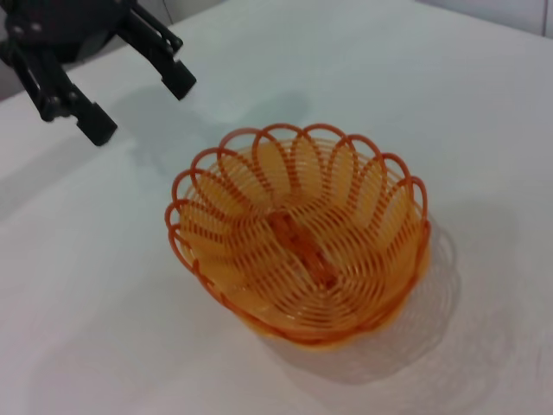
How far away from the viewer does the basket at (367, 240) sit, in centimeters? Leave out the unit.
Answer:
31
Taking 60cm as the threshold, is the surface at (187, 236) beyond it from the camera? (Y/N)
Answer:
N
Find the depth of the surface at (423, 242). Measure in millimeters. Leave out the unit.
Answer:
266
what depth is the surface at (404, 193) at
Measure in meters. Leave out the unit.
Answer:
0.29
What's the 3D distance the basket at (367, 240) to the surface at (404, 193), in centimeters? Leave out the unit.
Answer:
4
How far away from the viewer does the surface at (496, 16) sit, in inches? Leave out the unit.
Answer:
21
